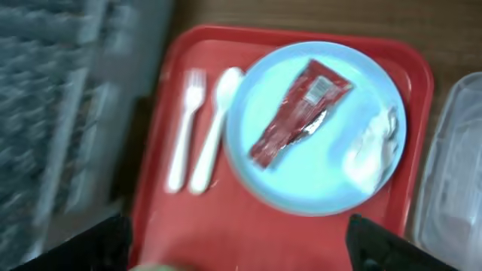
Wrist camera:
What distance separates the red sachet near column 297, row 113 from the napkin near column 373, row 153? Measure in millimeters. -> 84 mm
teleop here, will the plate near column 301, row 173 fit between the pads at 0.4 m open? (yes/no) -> yes
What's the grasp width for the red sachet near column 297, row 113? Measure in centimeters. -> 4.7 cm
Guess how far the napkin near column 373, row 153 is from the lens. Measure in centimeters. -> 23.9 cm
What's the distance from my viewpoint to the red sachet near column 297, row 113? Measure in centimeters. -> 26.4 cm
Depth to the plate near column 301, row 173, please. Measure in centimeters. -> 26.8 cm
